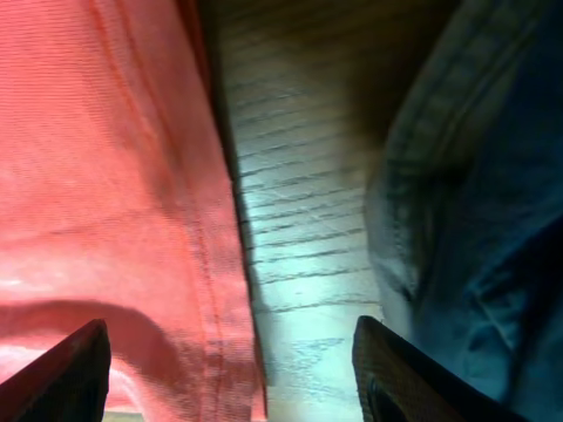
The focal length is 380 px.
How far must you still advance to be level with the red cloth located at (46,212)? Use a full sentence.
The forward offset of the red cloth located at (46,212) from the gripper's fingertips along the approach axis is 4.7cm.
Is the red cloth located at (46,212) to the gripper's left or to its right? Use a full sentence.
The red cloth located at (46,212) is positioned to the gripper's left.
